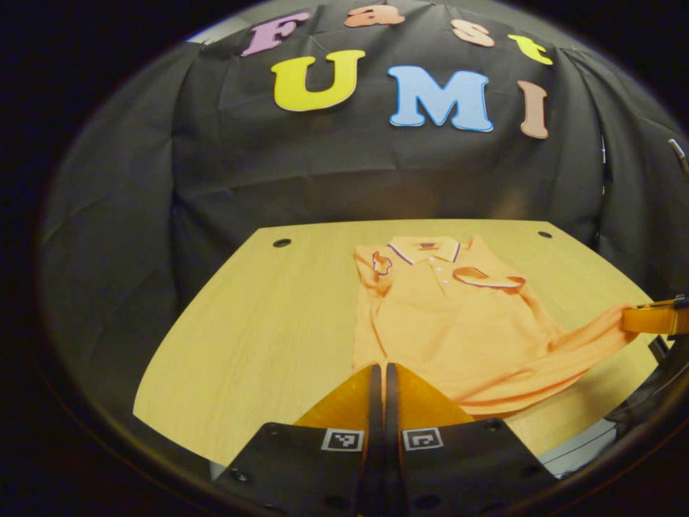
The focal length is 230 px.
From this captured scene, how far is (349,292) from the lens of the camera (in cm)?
43.2

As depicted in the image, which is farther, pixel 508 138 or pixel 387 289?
pixel 508 138

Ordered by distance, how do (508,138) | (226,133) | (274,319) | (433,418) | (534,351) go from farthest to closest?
(226,133) → (508,138) → (274,319) → (534,351) → (433,418)

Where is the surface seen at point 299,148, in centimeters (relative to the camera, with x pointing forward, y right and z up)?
(73.6, -17.7, 44.6)

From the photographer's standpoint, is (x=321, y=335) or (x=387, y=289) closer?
(x=321, y=335)

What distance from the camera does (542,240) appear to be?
1.755ft

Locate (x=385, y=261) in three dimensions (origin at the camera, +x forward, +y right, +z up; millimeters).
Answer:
(505, 90, -6)

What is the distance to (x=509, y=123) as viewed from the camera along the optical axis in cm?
54.1

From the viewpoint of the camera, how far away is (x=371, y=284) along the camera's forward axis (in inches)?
17.20

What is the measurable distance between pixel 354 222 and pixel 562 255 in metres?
0.703

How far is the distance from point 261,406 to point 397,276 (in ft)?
1.214

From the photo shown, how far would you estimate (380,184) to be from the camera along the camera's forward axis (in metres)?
0.767

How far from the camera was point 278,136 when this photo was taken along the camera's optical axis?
71.7 cm

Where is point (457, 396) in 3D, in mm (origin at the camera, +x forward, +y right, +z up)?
(188, 118, -175)

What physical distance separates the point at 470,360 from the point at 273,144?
0.917 m

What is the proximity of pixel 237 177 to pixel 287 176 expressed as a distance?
0.747 feet

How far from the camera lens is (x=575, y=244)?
19.06 inches

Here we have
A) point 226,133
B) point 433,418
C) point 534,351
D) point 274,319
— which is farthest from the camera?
point 226,133

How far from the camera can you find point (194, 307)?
1.381ft

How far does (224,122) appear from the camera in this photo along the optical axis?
2.265ft

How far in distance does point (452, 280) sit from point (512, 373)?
0.842 ft

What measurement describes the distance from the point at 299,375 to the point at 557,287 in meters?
0.538
